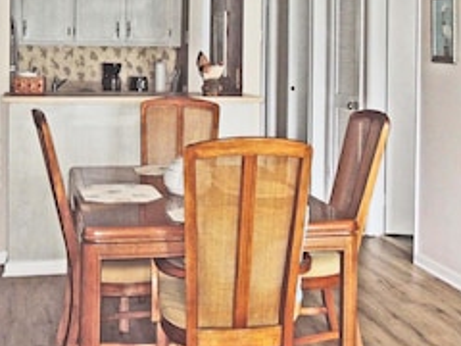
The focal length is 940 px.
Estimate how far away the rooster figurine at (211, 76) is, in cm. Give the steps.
Edge pixels: (202, 51), (210, 96)
Actual size: about 30.3 cm
Size in pixels = sqrt((210 - 202)^2 + (96 - 51)^2) = 46 px
Depth = focal length * actual size / size in pixels = 940 * 30.3 / 46 = 619.2 cm
